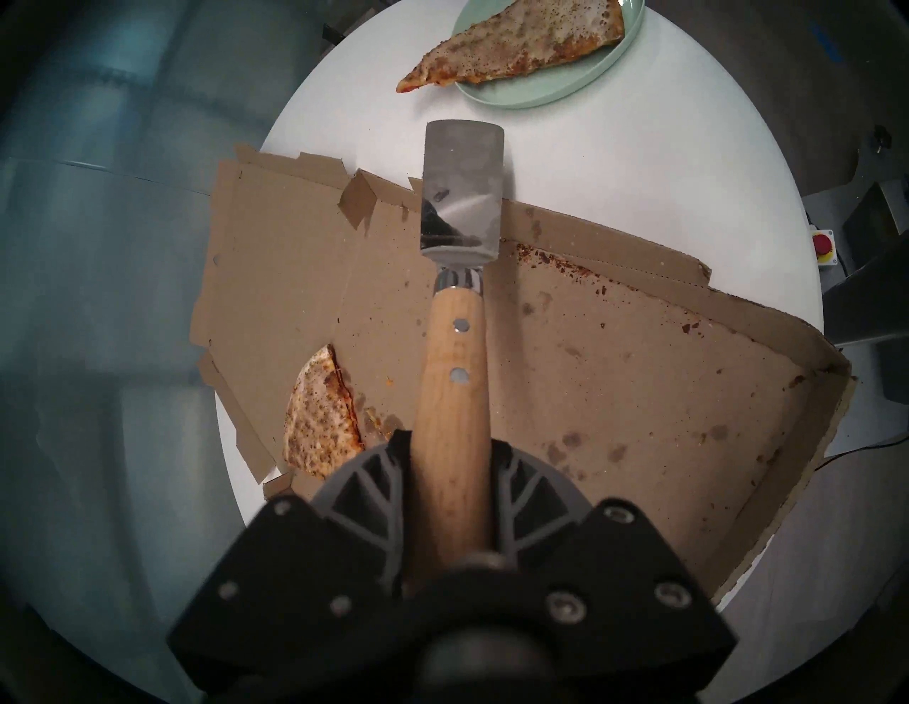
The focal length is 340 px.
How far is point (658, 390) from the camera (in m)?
0.206
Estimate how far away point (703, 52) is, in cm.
18.1
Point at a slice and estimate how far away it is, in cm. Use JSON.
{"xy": [534, 35], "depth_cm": 24.2}
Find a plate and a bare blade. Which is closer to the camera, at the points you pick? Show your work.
Plate: pixel (550, 84), depth ≈ 24.6 cm
Bare blade: pixel (462, 162), depth ≈ 22.2 cm
Compare the depths: 22.2 < 24.6
Closer to the camera: bare blade
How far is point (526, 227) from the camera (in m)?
0.247
